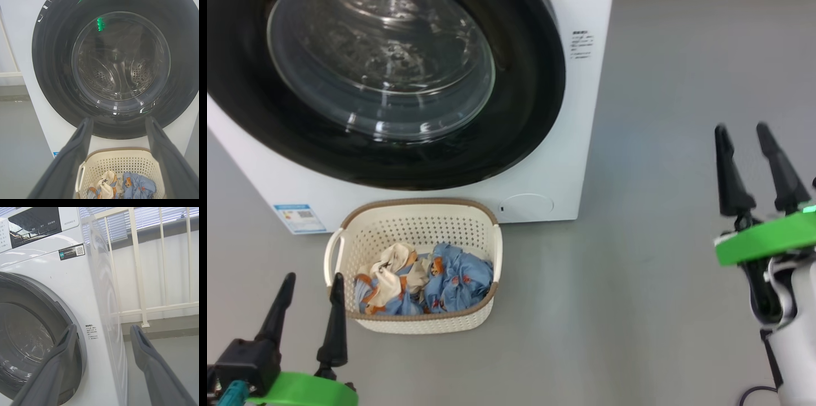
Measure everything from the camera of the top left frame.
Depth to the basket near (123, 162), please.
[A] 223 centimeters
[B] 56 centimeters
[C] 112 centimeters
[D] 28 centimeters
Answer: [B]
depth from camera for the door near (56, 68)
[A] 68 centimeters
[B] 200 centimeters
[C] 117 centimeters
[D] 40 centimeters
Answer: [D]
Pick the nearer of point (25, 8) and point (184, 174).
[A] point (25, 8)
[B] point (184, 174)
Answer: [B]
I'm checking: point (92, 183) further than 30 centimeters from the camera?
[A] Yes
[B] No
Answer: [A]
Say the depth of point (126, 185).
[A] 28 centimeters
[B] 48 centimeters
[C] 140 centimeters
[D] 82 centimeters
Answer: [B]
